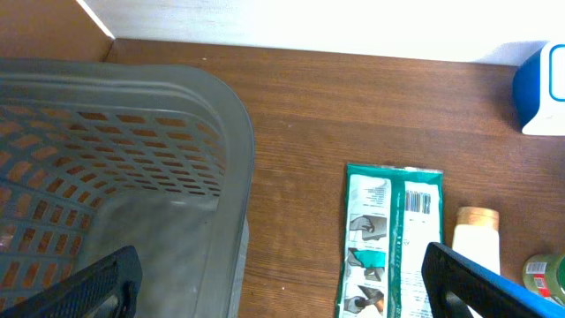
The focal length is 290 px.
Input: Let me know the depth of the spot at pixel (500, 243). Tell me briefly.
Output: Somewhere near 0.409 m.
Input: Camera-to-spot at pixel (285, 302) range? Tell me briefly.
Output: 0.396 m from the camera.
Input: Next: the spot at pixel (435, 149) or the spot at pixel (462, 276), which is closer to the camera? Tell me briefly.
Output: The spot at pixel (462, 276) sits closer.
